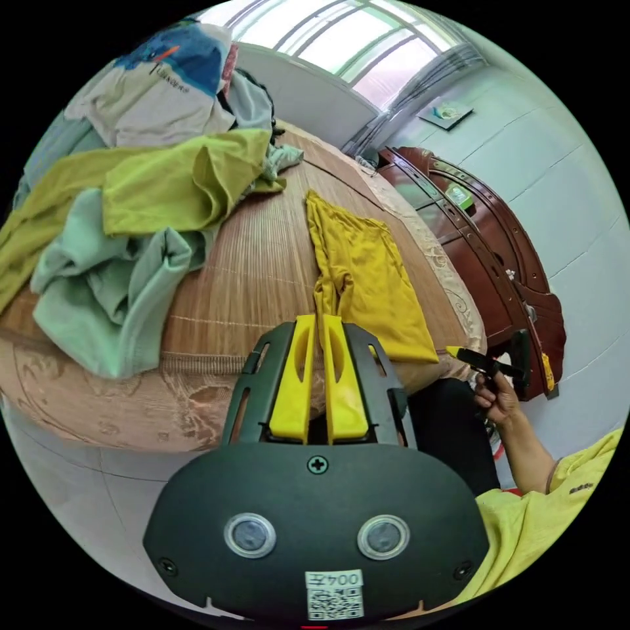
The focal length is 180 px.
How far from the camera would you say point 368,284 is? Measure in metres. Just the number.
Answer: 0.376
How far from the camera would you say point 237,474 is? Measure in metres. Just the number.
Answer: 0.041
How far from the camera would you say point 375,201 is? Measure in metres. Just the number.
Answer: 0.909
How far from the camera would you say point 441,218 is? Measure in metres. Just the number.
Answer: 1.065
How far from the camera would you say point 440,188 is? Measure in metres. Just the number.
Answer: 1.158
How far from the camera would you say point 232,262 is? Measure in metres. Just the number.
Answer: 0.232
